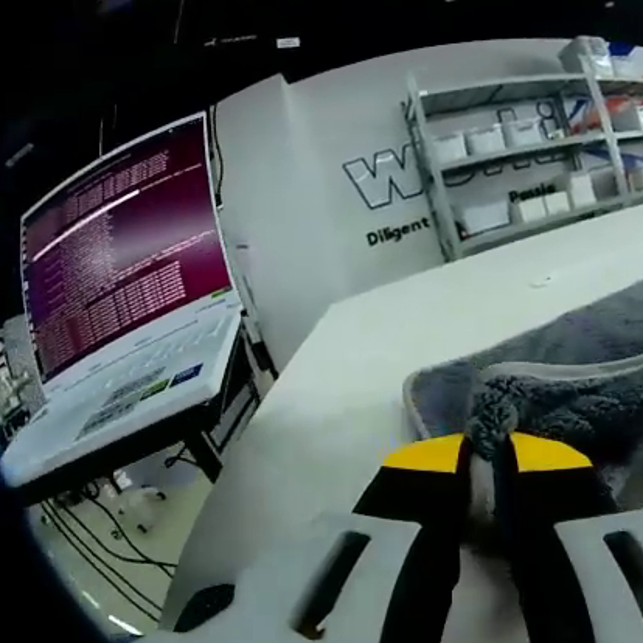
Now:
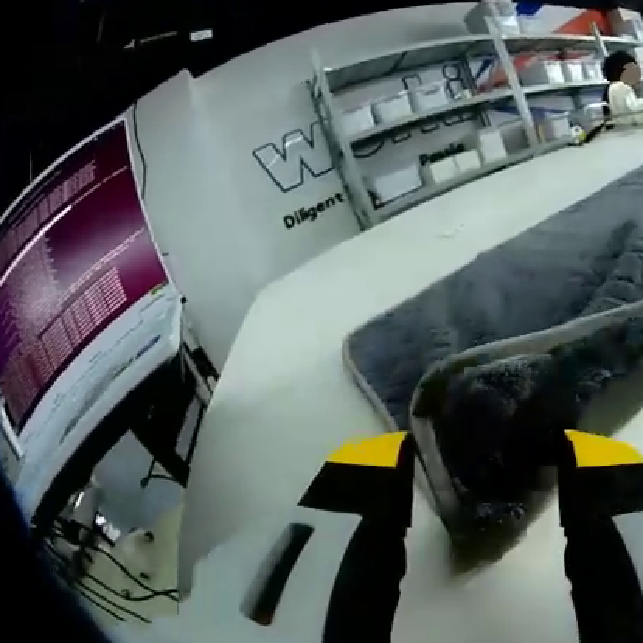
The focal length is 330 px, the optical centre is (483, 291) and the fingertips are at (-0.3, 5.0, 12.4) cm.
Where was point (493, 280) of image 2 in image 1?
[580, 348]
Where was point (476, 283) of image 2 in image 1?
[560, 345]
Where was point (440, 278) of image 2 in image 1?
[523, 332]
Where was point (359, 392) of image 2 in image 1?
[414, 434]
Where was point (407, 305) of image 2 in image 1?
[483, 355]
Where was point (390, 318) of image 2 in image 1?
[460, 367]
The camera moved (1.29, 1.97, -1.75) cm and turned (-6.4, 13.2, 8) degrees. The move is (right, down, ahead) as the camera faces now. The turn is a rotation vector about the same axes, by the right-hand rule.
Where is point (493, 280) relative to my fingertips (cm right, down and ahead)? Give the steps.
In image 1: (580, 348)
Lens distortion: too large to triangulate
Depth ≈ 32.1 cm
Right of the camera = (x - centre x) * depth / focal length = (493 - 483) * 32.1 / 330 = 1.0 cm
Down from the camera = (y - centre y) * depth / focal length = (280 - 291) * 32.1 / 330 = -1.1 cm
Offset = (right, down, depth) - fingertips = (1.0, -1.1, 32.1) - (-0.3, 5.0, 12.4) = (1.3, -6.1, 19.7) cm
If I closed now, would that point be between the fingertips? no
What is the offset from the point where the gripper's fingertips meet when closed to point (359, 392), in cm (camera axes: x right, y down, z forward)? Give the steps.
In image 1: (414, 434)
Lens distortion: too large to triangulate
Depth ≈ 23.8 cm
Right of the camera ≈ -9.8 cm
Down from the camera ≈ 7.9 cm
Offset = (right, down, depth) - fingertips = (-9.8, 7.9, 23.8) - (-0.3, 5.0, 12.4) = (-9.5, 2.9, 11.4) cm
If I closed now, would that point be between the fingertips? no
